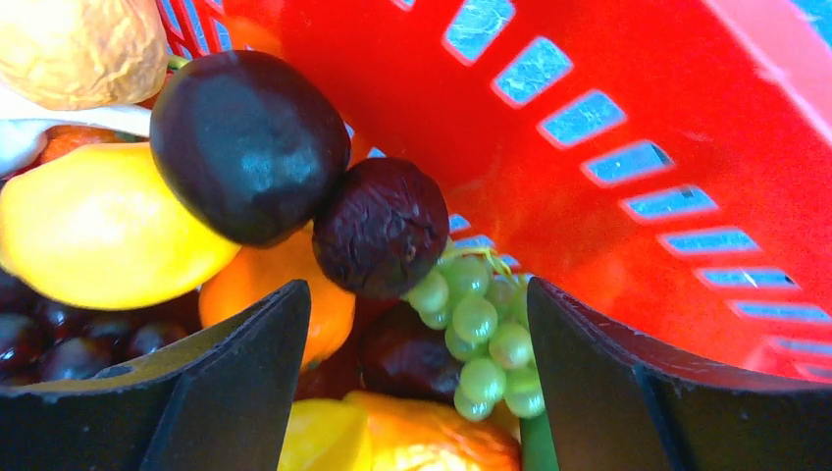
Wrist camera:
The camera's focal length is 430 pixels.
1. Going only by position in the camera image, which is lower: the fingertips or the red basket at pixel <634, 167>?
The fingertips
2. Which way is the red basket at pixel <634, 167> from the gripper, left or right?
Right
